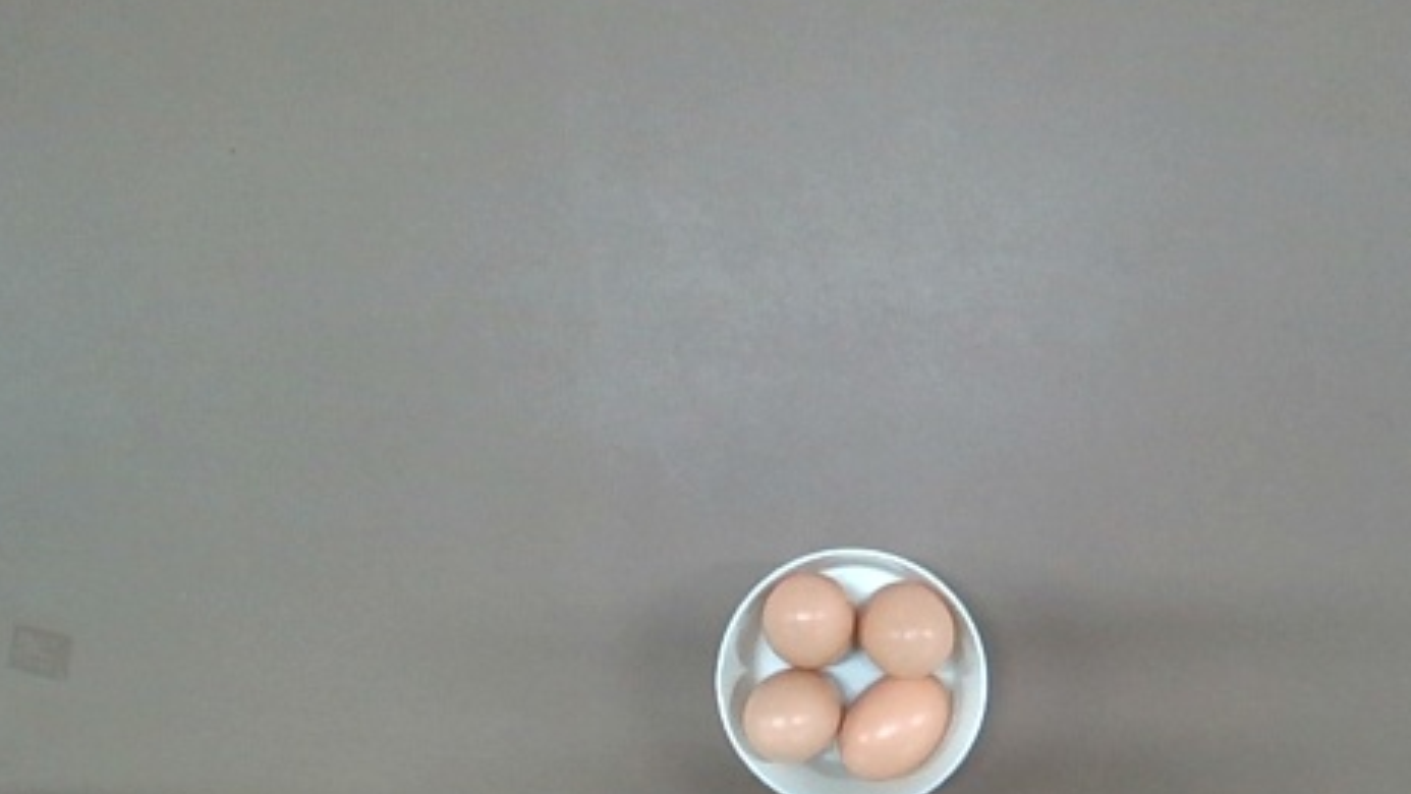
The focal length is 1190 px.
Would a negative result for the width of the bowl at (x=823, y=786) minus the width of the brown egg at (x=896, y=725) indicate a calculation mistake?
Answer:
yes
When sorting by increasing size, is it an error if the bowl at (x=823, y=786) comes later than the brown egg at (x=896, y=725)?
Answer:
no
